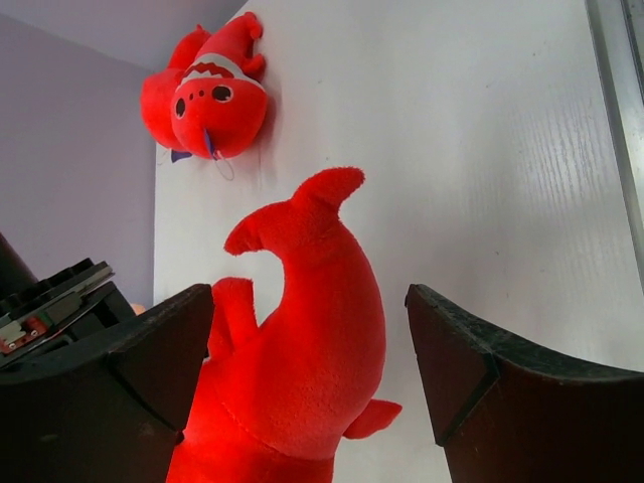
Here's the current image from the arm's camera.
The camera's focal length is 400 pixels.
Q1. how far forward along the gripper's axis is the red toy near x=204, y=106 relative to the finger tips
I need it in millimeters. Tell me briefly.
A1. It's 310 mm.

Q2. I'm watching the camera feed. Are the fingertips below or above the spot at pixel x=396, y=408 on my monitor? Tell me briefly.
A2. The fingertips appear above the spot at pixel x=396, y=408 in the image.

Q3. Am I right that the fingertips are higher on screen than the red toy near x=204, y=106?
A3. No.

